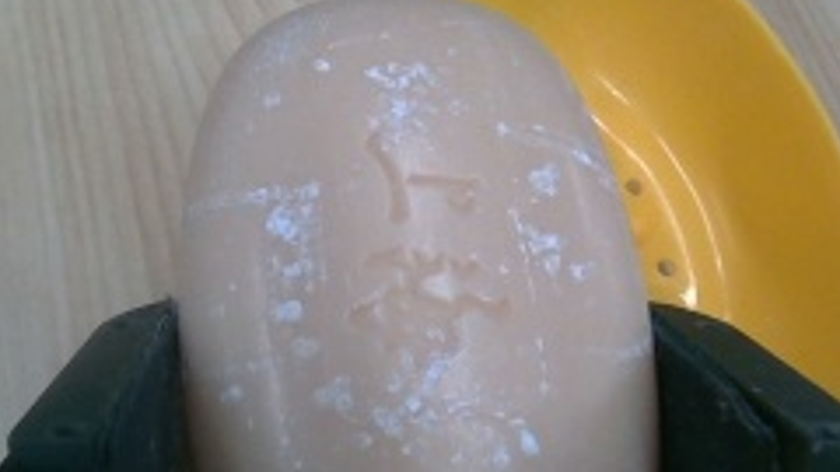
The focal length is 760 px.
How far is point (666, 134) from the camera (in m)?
0.168
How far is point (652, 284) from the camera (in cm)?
16.5
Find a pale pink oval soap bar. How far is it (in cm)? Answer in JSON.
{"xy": [414, 312], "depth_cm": 7.5}
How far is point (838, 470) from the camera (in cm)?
6.5
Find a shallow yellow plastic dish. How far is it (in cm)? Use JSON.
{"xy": [754, 232], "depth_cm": 15.6}
